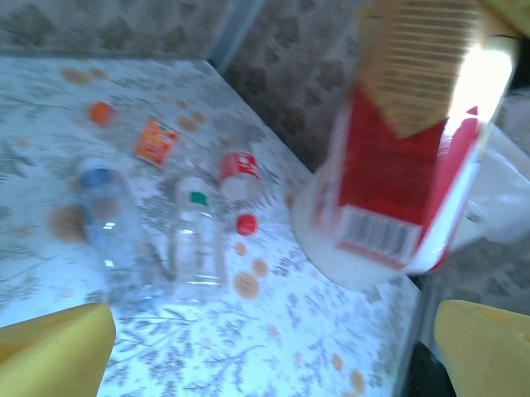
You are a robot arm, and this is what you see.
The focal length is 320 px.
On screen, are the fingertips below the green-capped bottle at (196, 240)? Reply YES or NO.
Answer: YES.
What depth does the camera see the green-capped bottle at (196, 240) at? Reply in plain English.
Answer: Seen from the camera, the green-capped bottle at (196, 240) lies at a depth of 428 mm.
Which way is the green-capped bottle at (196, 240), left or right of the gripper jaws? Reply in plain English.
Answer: In the photo, the green-capped bottle at (196, 240) is found to the left of the gripper.
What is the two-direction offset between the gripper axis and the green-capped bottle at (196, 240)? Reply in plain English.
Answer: The sideways and vertical offset from the gripper's axis to the green-capped bottle at (196, 240) is 97 mm left and 164 mm down.
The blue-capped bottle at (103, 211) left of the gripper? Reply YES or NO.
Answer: YES
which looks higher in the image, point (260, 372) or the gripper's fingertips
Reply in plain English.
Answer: The gripper's fingertips are higher in the image.
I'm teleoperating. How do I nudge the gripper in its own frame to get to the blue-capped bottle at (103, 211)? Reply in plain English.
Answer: Using the gripper's own axes, the move from the fingertips to the blue-capped bottle at (103, 211) is 196 mm left, 106 mm down and 264 mm forward.
